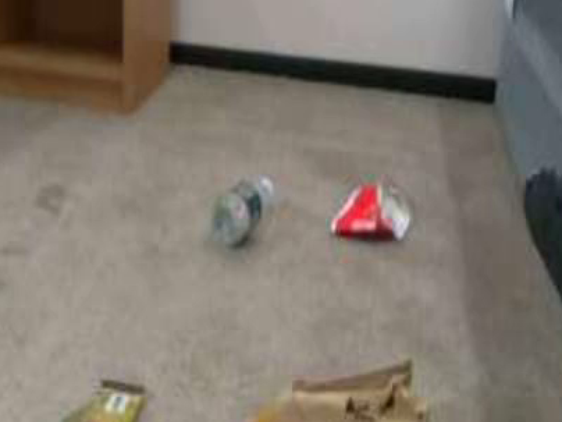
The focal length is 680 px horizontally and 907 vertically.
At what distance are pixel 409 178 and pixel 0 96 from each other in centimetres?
92.1

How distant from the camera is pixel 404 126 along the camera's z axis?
61.67 inches

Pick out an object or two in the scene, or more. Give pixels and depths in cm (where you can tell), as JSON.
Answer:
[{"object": "small clear bottle", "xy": [241, 211]}, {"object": "red-and-white packet", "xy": [374, 211], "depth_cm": 112.9}]

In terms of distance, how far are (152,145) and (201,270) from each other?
16.87 inches

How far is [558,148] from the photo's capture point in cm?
102.2

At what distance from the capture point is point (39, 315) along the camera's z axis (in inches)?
33.00

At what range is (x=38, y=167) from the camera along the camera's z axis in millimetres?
1207

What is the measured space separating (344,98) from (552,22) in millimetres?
684

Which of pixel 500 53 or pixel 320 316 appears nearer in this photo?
pixel 320 316

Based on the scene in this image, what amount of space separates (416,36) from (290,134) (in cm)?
47.3

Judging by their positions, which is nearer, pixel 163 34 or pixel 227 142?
pixel 227 142

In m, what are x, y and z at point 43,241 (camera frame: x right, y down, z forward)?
(-0.363, 0.035, 0.995)

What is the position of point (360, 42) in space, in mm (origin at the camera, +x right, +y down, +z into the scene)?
(197, -324, 1761)

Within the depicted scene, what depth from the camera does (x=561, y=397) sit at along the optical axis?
0.840 metres

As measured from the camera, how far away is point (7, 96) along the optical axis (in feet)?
4.931

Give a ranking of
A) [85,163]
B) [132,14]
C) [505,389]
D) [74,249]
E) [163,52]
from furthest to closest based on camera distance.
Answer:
[163,52], [132,14], [85,163], [74,249], [505,389]

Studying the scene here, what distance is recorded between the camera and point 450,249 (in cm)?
111.2

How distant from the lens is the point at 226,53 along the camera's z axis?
181.6cm
